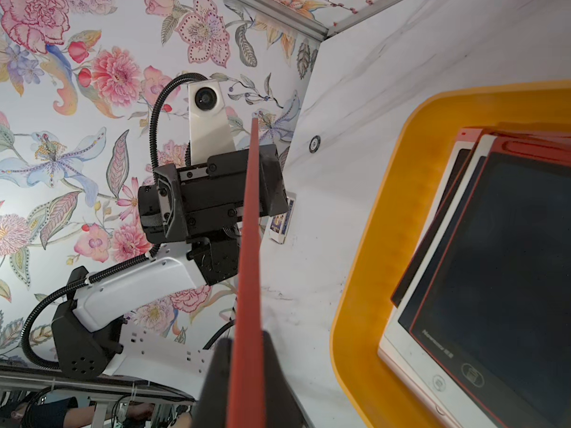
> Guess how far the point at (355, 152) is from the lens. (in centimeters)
approximately 61.7 cm
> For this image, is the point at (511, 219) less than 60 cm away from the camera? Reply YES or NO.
YES
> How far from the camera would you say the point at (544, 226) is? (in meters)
approximately 0.312 m
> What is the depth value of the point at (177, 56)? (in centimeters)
approximately 74.1 cm
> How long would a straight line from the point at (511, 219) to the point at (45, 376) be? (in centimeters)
approximately 97.1 cm
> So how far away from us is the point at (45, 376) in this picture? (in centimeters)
approximately 73.7 cm
